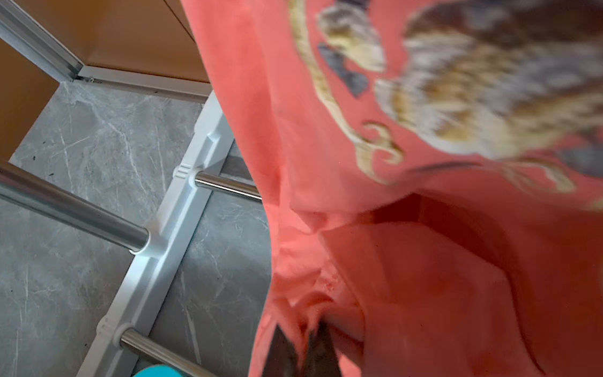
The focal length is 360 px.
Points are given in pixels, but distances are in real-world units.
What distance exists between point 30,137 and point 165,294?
15.11 inches

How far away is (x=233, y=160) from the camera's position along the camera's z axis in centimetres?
45.8

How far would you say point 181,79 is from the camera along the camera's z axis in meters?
0.539

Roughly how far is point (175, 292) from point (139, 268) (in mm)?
50

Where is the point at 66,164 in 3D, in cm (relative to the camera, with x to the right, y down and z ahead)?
(-34.8, -3.6, 53.7)

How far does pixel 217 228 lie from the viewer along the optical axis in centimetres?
42.9

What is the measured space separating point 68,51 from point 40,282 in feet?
1.225

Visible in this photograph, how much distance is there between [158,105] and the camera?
531 millimetres

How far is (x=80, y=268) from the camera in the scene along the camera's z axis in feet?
1.517

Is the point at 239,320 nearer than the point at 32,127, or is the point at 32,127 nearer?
the point at 239,320

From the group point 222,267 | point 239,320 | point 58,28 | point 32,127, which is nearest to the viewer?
point 239,320

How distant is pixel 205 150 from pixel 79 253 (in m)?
0.206

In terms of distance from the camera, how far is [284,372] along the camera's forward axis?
79 millimetres

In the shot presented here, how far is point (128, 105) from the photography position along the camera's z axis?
546 millimetres

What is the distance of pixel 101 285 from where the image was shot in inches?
17.50

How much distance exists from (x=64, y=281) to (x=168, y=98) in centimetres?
25.6

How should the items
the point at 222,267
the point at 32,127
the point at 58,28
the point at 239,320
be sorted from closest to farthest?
the point at 239,320 < the point at 222,267 < the point at 58,28 < the point at 32,127

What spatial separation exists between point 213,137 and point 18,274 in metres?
0.307

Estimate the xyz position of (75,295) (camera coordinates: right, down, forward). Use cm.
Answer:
(-26.7, 11.4, 44.9)

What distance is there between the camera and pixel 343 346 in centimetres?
9.2

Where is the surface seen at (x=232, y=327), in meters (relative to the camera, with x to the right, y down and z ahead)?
(-0.068, 0.126, 0.384)

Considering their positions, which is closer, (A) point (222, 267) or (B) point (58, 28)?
(A) point (222, 267)

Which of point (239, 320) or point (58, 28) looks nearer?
point (239, 320)
